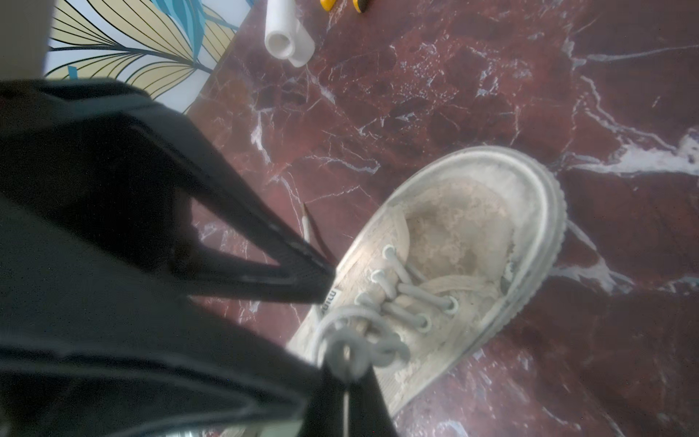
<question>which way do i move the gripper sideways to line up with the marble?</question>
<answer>right</answer>
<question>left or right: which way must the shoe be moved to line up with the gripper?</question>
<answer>left</answer>
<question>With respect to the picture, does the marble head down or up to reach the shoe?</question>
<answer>down</answer>
